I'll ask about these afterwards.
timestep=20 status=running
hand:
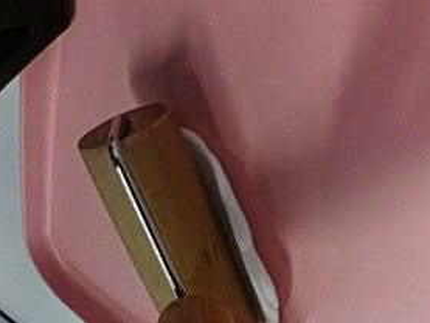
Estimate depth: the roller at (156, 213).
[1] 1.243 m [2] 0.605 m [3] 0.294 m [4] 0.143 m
[4] 0.143 m
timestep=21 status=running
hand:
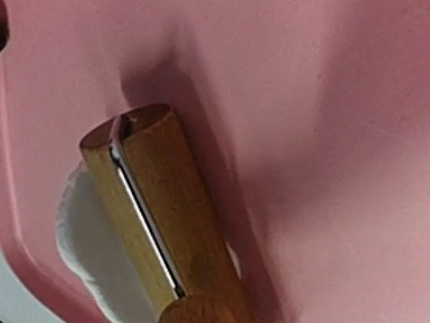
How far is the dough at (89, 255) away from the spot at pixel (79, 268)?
0.006 m.
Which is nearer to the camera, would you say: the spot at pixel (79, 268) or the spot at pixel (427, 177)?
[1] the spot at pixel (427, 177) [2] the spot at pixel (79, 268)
[1] the spot at pixel (427, 177)
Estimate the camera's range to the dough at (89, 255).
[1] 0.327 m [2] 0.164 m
[2] 0.164 m
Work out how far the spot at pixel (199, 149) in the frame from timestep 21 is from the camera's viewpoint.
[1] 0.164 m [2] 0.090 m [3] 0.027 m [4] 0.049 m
[1] 0.164 m
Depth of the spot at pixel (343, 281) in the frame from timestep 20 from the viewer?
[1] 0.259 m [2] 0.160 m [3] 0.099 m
[2] 0.160 m
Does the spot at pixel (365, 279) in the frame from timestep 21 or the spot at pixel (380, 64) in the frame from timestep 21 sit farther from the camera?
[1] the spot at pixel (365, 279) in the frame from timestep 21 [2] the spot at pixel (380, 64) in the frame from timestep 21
[1] the spot at pixel (365, 279) in the frame from timestep 21
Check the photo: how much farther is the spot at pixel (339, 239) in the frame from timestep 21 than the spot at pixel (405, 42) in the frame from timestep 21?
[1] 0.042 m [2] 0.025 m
[1] 0.042 m
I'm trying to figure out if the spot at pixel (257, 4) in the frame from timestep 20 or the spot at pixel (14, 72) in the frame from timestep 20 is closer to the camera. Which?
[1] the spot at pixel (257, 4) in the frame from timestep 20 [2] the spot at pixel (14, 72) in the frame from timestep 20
[1] the spot at pixel (257, 4) in the frame from timestep 20
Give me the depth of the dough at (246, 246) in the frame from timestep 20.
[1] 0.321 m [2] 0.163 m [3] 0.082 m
[2] 0.163 m
